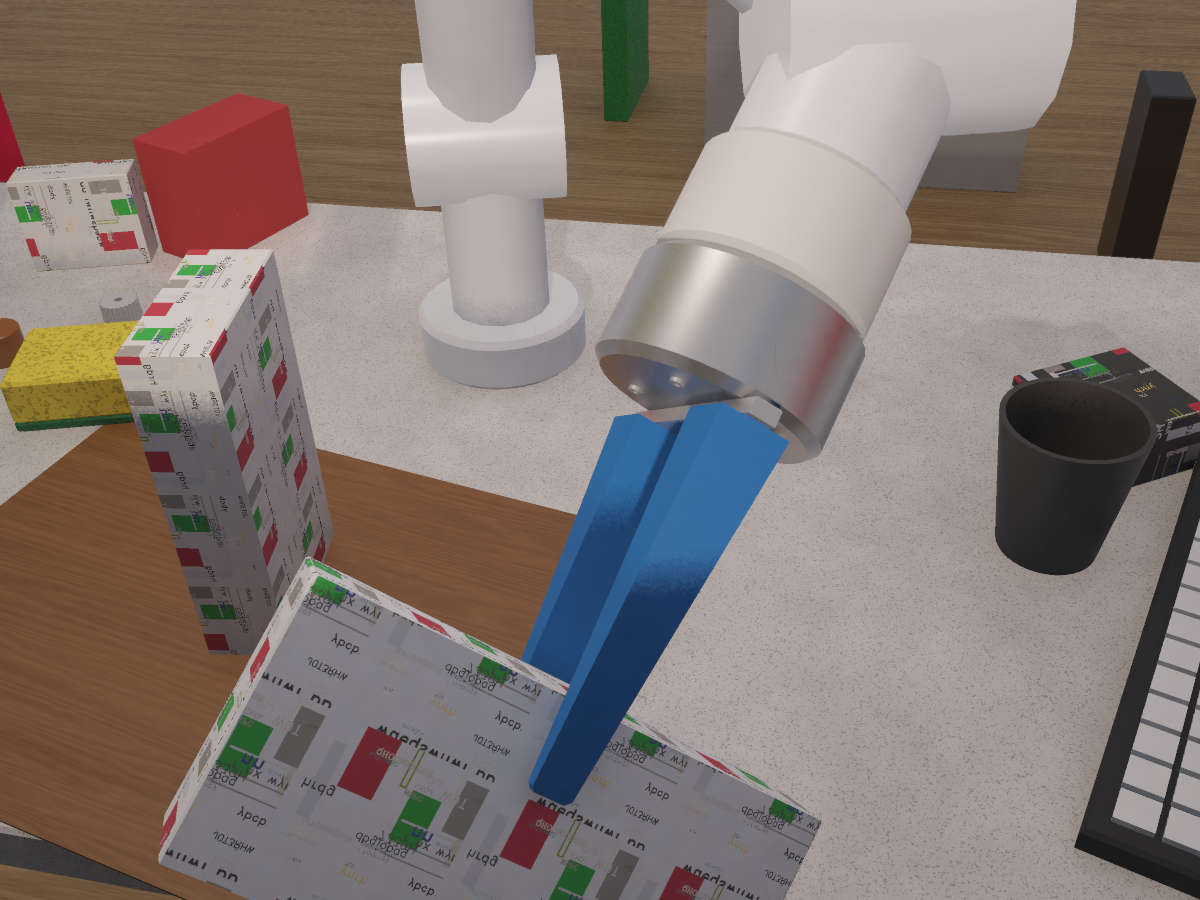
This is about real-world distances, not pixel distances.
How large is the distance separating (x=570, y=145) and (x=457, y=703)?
324.9 centimetres

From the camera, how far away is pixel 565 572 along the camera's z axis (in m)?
0.384

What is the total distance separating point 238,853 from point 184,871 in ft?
0.045

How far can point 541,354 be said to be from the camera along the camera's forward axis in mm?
744

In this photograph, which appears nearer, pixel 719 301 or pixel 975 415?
pixel 719 301

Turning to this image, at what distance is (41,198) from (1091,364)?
72.0 cm

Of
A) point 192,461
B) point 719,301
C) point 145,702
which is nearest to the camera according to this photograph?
point 719,301

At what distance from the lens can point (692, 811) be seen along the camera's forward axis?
0.351 metres

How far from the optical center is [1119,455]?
59.8cm

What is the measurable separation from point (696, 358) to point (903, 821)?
254 millimetres

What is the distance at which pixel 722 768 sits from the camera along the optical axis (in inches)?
14.32

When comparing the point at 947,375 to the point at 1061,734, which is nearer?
the point at 1061,734

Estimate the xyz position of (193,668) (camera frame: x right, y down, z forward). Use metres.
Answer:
(-0.193, 0.104, 0.570)

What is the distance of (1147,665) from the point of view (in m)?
0.537

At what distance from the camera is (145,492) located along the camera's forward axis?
0.680 meters

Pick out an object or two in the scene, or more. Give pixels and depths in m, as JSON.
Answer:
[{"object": "box", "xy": [83, 214], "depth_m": 0.877}, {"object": "gear", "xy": [120, 307], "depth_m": 0.824}]

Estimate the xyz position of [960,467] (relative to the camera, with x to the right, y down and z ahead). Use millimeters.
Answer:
(204, 10, 678)

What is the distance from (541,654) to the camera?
1.240 ft
